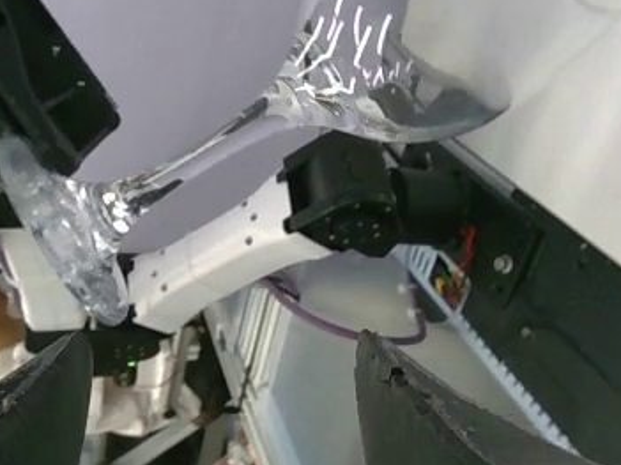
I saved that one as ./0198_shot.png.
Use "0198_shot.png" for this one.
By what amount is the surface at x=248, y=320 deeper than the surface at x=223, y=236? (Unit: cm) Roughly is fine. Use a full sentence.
How much farther the surface at x=248, y=320 is than the surface at x=223, y=236 from the camera: 48 centimeters.

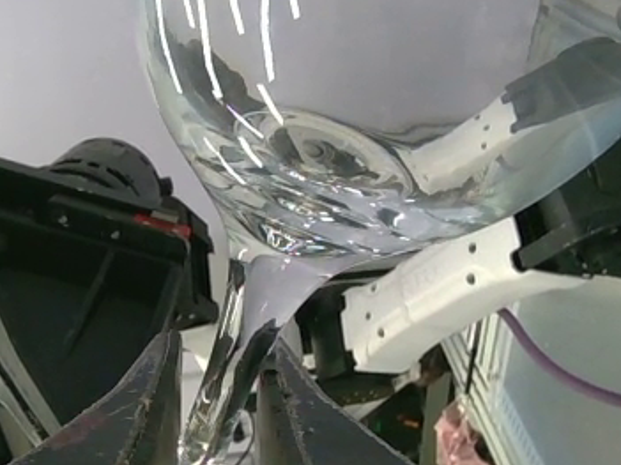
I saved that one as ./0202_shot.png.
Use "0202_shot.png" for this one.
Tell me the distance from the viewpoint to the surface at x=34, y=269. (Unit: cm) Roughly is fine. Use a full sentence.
The camera's distance to the surface at x=34, y=269 comes out to 22 centimeters.

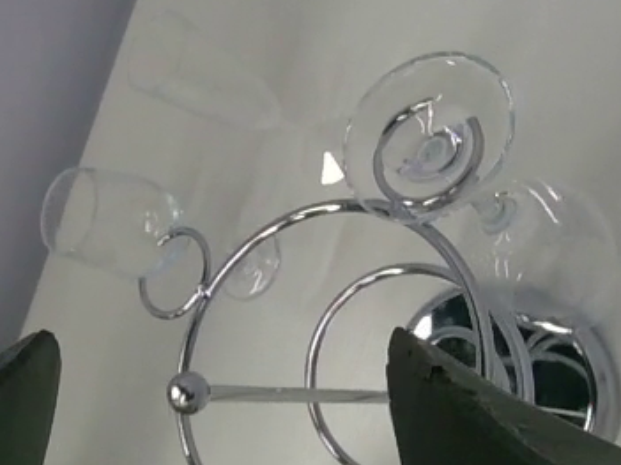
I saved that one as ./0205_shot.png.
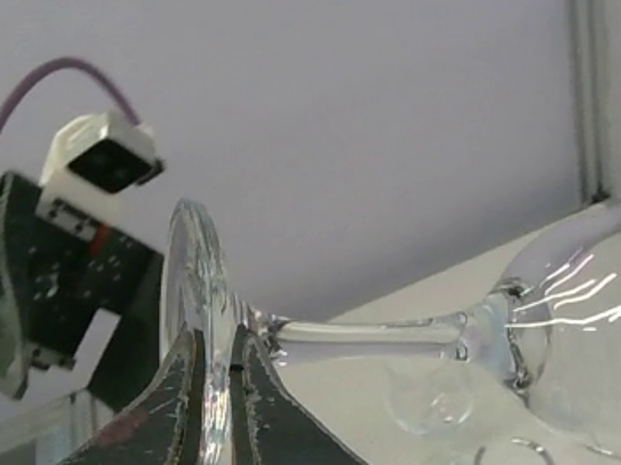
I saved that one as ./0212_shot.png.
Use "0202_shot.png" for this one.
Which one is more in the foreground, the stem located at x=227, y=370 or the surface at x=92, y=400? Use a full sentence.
Measured from the camera, the closer of the stem located at x=227, y=370 and the surface at x=92, y=400 is the stem located at x=227, y=370.

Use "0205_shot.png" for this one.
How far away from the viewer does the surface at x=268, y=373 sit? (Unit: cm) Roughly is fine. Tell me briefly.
The depth of the surface at x=268, y=373 is 57 centimeters.

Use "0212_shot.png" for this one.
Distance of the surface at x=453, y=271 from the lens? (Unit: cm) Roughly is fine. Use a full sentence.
The camera is separated from the surface at x=453, y=271 by 96 centimeters.

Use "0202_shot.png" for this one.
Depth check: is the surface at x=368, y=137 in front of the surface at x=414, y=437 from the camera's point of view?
Yes.

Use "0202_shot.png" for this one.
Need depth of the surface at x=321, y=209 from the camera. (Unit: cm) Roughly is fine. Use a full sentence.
Looking through the camera, the surface at x=321, y=209 is about 11 centimeters away.

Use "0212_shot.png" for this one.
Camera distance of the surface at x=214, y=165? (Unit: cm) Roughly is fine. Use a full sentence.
The camera is separated from the surface at x=214, y=165 by 85 centimeters.

